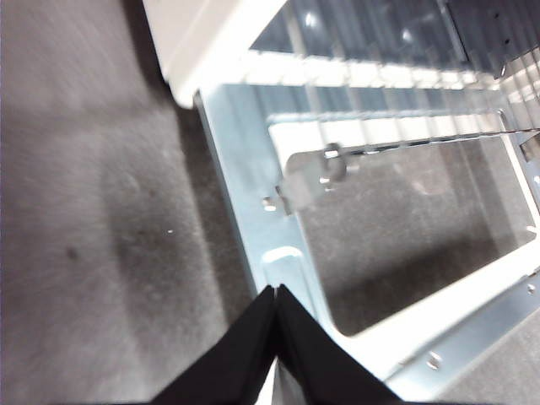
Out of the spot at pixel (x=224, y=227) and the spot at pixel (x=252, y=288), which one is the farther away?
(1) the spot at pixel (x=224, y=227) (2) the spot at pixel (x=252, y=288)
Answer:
1
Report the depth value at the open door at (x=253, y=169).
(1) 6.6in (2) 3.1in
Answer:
1
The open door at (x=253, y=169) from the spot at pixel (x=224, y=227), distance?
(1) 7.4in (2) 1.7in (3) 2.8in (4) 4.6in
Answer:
2
